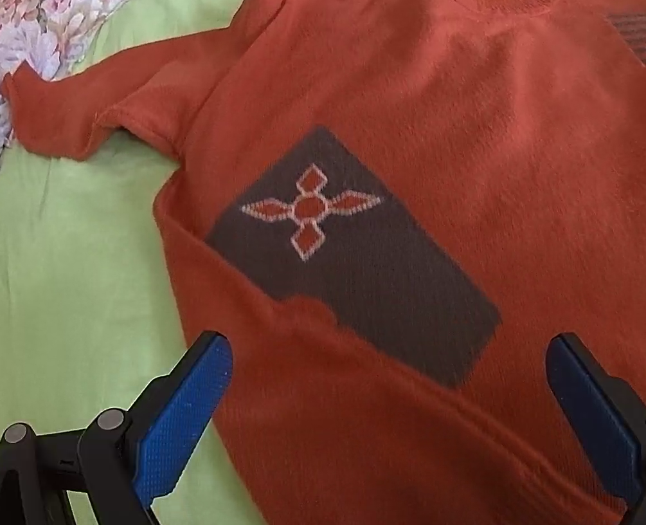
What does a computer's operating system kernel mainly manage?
Hardware resources, such as memory and the processor.
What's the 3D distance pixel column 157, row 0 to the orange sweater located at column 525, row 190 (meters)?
0.508
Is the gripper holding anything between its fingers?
No, its fingers are apart and empty.
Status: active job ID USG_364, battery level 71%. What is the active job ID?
USG_364
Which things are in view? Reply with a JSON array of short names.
["sweater", "green sheet", "floral fabric", "gripper fingers"]
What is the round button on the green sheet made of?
There's no button on the sheet.
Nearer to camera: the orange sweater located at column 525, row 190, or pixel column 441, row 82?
orange sweater located at column 525, row 190
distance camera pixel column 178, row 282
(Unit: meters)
0.191
